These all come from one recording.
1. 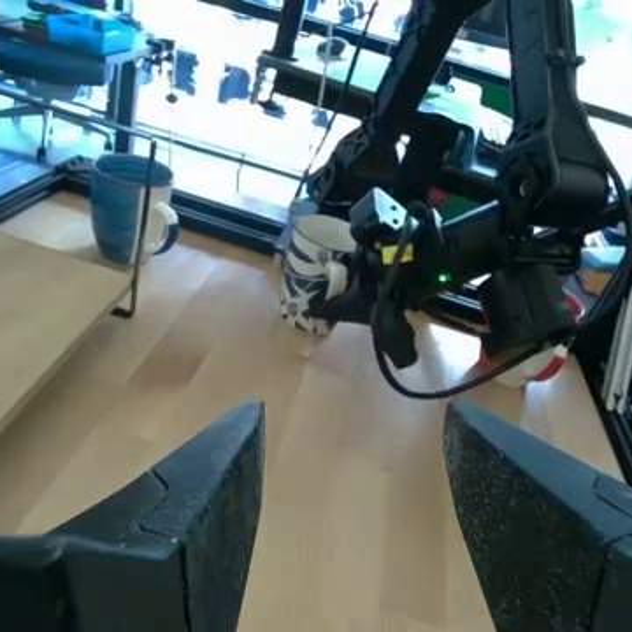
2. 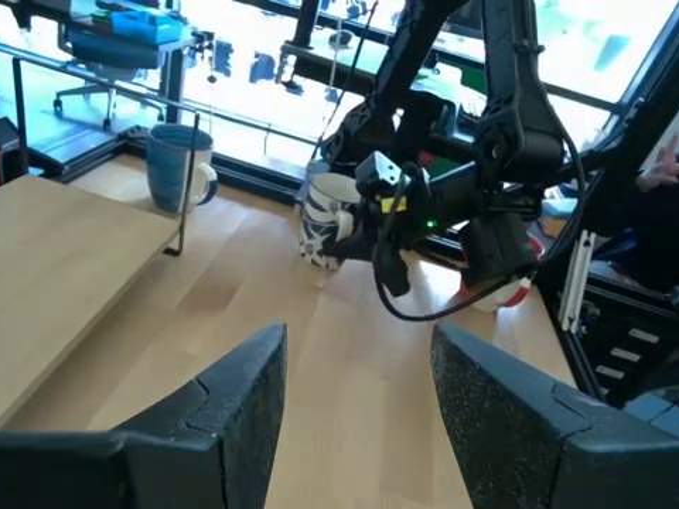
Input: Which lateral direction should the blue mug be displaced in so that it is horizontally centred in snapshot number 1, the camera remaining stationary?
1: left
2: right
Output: 2: right
